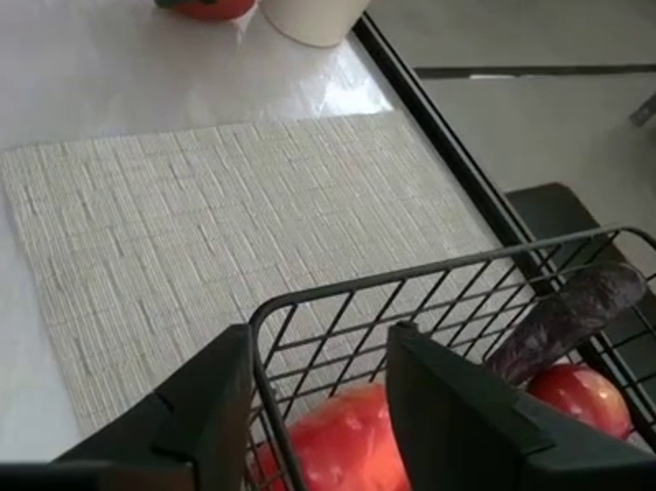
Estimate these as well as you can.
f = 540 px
Q: distance gripper fingertips→the dark eggplant @ x=576, y=318, in cm? Format: JSON
A: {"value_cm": 26}
Q: can u tell if the red fruit @ x=337, y=453 is left or right of gripper
Format: JSON
A: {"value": "right"}
Q: Determine the axial distance between the fingertips and the red fruit @ x=337, y=453. Use cm. Format: JSON
A: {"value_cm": 11}
